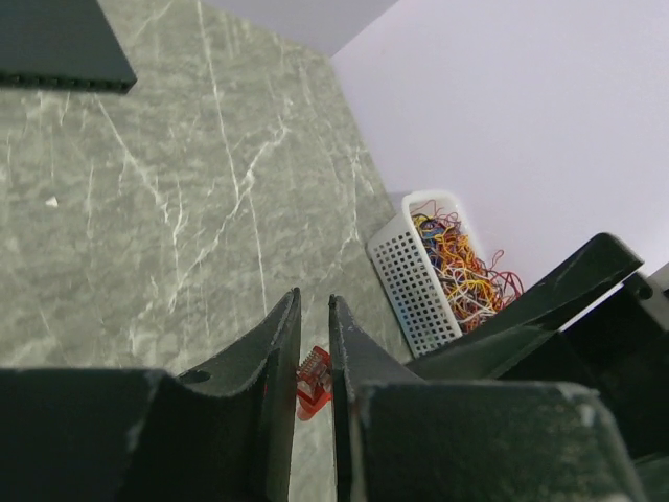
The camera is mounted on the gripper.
Operator: Does the spot at column 214, row 303 sit beyond the 60 centimeters mark from the camera? Format: JSON
Robot: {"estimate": false}
Operator: I need to know: is the spot at column 150, row 352 over 20 centimeters from the camera? Format: JSON
Robot: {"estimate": true}
Operator: depth of the spot at column 668, row 211
[centimeters] Format: JSON
Robot: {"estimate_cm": 61.4}
Operator: What's the spatial distance between the spot at column 668, row 211 and the spot at column 214, row 303? [centimeters] Format: JSON
Robot: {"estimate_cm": 67.0}
Operator: Is the camera more than 16 centimeters away from the spot at column 129, row 233? Format: JSON
Robot: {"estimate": true}
